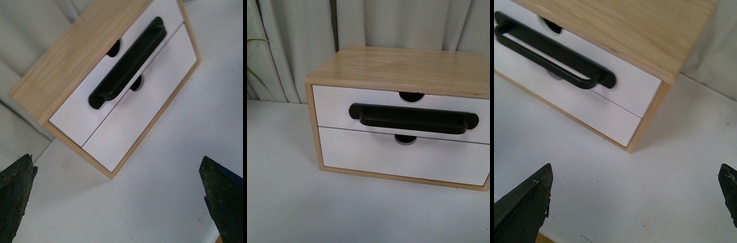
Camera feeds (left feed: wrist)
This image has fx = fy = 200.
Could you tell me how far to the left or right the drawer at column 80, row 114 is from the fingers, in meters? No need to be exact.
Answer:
0.03 m to the left.
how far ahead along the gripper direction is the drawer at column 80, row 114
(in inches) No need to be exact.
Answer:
9 in.
